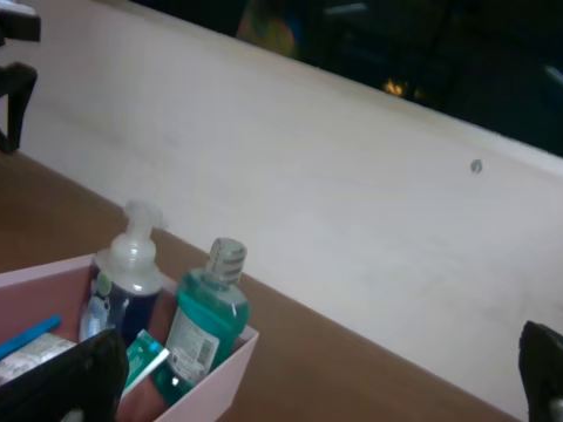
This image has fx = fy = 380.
Q: Along the viewing direction, how far away is the surface at (508, 95)?
Options: 1178 mm | 552 mm
A: 552 mm
Q: Pick the nearer of the surface at (134, 348) and the surface at (255, 400).
Options: the surface at (134, 348) | the surface at (255, 400)
A: the surface at (134, 348)
Q: What is the distance between the camera and the surface at (475, 297)?
Options: 1200 mm | 2500 mm | 277 mm | 576 mm
A: 576 mm
Q: Kindly provide the distance between the surface at (522, 115) and the surface at (255, 400).
Options: 265 mm | 545 mm | 1120 mm
A: 545 mm
Q: So how far away from us is the surface at (522, 115) in this picture?
Options: 985 mm | 547 mm | 303 mm
A: 547 mm
Q: Of the surface at (343, 21) and the surface at (153, 107), which sits deeper in the scene?
Options: the surface at (343, 21) | the surface at (153, 107)
A: the surface at (153, 107)
